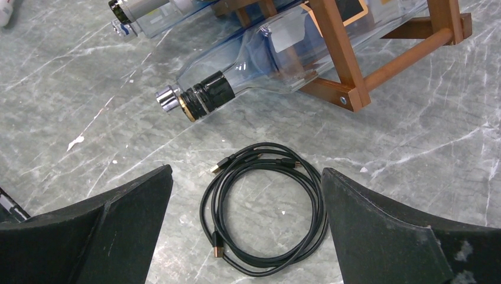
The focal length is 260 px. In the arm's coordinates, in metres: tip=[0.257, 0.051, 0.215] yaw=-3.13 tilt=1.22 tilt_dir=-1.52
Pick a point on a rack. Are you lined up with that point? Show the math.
Rack: at (444, 29)
Spot straight below the gripper: (269, 207)
Gap right in the image ≈ 0.167 m
Gap up in the image ≈ 0.133 m
Image right, in the arm's axes = (cos(yaw), sin(yaw)) = (cos(-3.13), sin(-3.13)) = (-1.000, -0.012)
Image up, in the arm's axes = (-sin(yaw), cos(yaw)) = (0.012, -1.000)
Move = gap right * image right + gap up * image up = 0.167 * (-1.000, -0.012) + 0.133 * (0.012, -1.000) = (-0.165, -0.135) m
Target = tip + move = (0.257, 0.051) + (-0.165, -0.135) = (0.092, -0.084) m
Distance to move = sqrt((-0.165)^2 + (-0.135)^2) = 0.213 m
Lined up (within 0.02 m)? 0.213 >= 0.02, so no
